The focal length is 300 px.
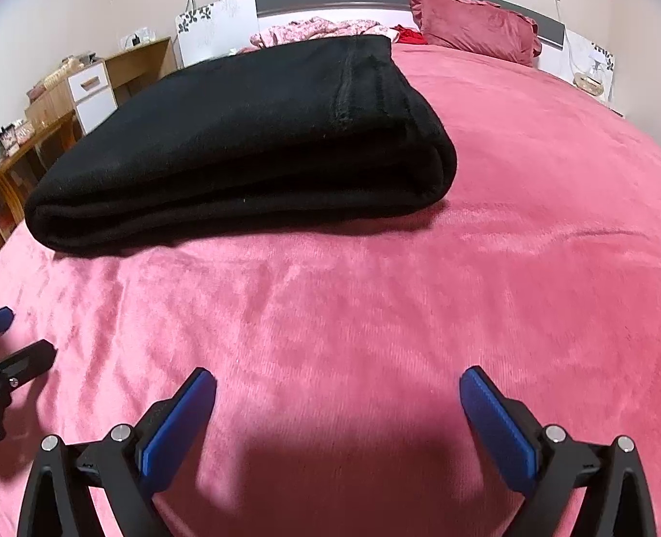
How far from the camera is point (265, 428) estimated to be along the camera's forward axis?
9.0 cm

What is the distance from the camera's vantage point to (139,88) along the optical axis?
1.581 m

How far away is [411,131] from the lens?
0.120 m

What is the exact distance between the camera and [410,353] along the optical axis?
0.344 feet

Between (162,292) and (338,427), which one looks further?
(162,292)

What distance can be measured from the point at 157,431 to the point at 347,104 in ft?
0.492

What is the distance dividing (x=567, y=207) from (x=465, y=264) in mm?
109

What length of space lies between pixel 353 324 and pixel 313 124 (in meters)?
0.088

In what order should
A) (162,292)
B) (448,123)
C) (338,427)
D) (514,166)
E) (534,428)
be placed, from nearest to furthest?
(534,428) < (338,427) < (162,292) < (514,166) < (448,123)

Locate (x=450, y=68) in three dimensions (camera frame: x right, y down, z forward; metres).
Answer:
(0.258, -0.447, 0.510)

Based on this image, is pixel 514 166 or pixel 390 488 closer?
pixel 390 488

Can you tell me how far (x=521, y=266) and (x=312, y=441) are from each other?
123 mm

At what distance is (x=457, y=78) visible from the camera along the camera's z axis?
41.7 centimetres

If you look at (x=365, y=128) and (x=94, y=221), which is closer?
(x=365, y=128)

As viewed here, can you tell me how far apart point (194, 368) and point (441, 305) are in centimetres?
10.5

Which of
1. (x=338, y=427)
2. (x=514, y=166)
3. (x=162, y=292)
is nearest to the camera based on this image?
(x=338, y=427)

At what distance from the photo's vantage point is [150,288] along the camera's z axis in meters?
0.137

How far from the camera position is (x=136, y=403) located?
3.73 inches

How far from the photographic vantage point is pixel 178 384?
0.334ft

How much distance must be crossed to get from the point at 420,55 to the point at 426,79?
17.65 inches

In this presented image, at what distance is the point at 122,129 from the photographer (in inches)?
6.56

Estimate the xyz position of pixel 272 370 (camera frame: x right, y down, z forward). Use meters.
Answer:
(-0.022, 0.038, 0.105)

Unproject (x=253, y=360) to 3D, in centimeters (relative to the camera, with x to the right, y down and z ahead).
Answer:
(-3.0, 3.5, 10.8)
